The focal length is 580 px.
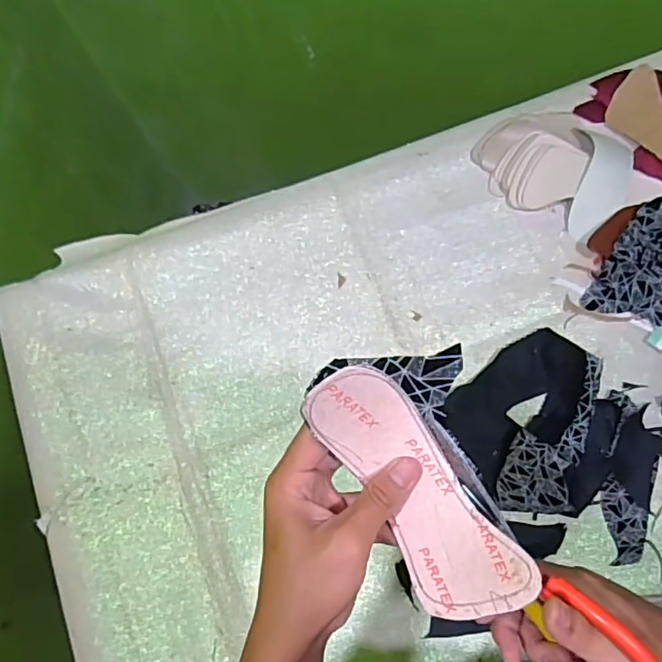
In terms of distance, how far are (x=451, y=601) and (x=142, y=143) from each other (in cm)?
121.8

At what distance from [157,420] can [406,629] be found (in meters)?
0.351

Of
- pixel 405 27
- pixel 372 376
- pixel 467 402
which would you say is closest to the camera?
pixel 372 376

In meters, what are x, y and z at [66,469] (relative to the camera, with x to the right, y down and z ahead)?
(-0.278, 0.152, 0.651)

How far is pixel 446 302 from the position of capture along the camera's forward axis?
2.163ft

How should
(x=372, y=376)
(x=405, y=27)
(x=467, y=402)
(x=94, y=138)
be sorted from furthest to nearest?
(x=94, y=138) > (x=405, y=27) > (x=467, y=402) > (x=372, y=376)

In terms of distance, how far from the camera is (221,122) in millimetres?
1302

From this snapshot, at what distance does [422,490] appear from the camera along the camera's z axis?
0.314 metres

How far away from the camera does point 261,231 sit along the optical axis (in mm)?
729

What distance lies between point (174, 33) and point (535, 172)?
747 millimetres

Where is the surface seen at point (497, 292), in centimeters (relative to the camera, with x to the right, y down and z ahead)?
(18.9, -4.2, 64.7)

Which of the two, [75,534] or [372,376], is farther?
[75,534]

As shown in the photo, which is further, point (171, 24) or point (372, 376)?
point (171, 24)

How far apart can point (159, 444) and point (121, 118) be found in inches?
31.96

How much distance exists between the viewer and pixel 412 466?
31.0cm

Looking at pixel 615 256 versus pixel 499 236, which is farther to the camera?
pixel 499 236

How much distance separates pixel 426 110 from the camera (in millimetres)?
1123

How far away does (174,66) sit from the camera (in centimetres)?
120.0

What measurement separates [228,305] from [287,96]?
66.5 centimetres

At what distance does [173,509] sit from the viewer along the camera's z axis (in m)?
0.630

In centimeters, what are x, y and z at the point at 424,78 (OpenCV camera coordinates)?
(17.2, -43.9, 108.1)

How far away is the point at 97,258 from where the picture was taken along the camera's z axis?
762 mm

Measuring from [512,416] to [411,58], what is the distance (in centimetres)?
72.8
